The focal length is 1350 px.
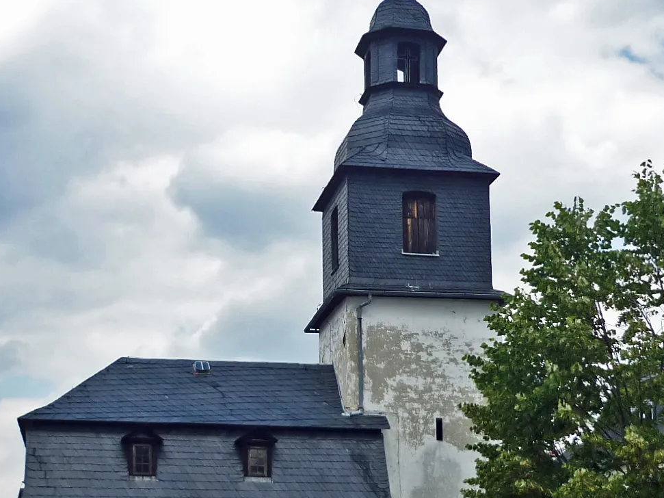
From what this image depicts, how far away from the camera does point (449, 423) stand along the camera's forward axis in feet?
125

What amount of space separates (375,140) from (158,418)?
10400 millimetres

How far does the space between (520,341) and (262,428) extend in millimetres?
13374

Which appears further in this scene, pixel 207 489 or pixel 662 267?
pixel 207 489

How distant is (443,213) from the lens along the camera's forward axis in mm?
39309

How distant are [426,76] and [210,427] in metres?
12.8

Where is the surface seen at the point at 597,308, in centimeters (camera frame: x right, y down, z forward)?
(477, 106, 2416)

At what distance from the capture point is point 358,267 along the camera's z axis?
3844 centimetres

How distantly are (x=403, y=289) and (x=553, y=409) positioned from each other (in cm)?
1419

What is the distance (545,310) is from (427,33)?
60.3 feet

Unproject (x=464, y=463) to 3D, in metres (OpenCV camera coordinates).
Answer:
(3.75, 6.05, 37.86)

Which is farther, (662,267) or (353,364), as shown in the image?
(353,364)

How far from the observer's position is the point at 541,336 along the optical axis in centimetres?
2386

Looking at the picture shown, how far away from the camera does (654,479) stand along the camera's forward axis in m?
22.4

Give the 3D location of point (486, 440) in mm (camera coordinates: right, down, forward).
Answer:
(3233, 4011, 28052)

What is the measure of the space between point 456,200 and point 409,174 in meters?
1.62

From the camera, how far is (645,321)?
24.3m

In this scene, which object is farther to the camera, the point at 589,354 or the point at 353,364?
the point at 353,364

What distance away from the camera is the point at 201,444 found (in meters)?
36.0

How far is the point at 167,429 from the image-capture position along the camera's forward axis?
35.9 meters

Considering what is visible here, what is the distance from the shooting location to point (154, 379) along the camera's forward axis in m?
38.0
